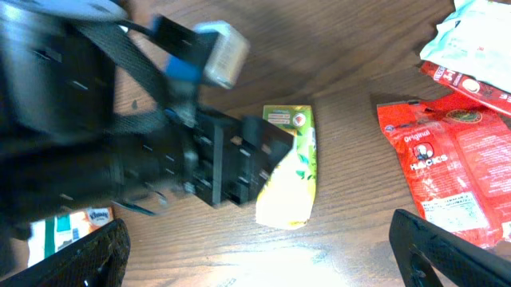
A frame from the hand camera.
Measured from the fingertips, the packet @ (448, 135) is ten inches away.
